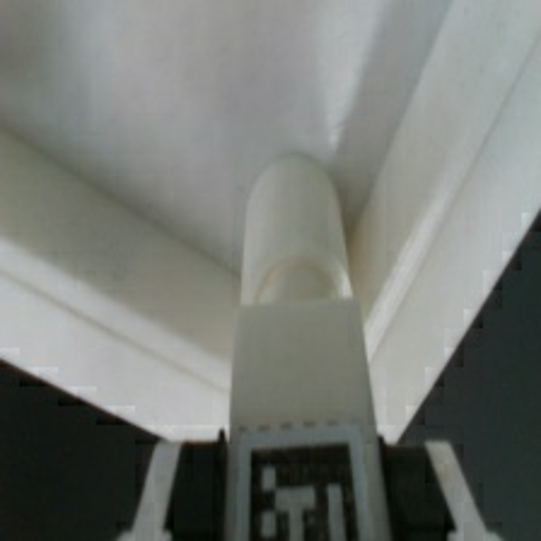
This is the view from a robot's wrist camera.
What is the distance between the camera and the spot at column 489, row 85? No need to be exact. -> 9 centimetres
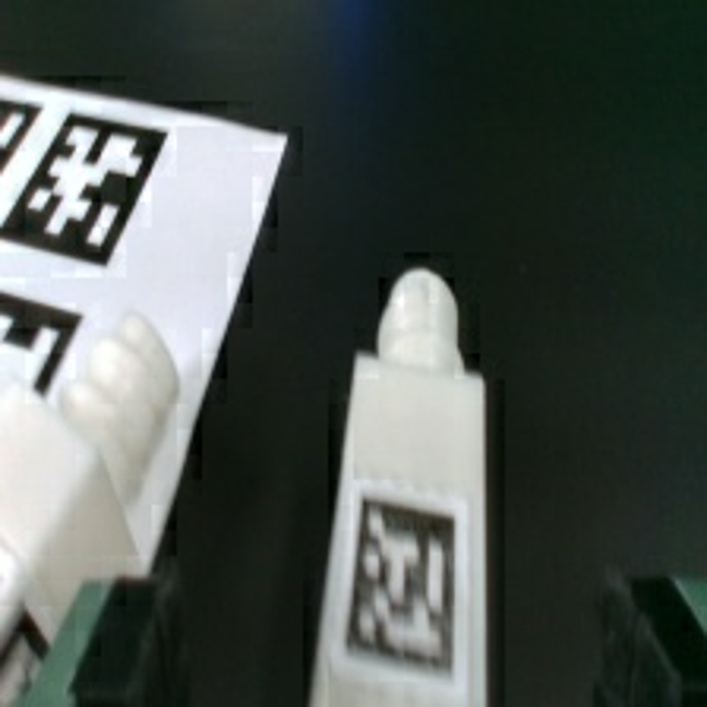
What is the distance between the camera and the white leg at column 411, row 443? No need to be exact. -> 11 centimetres
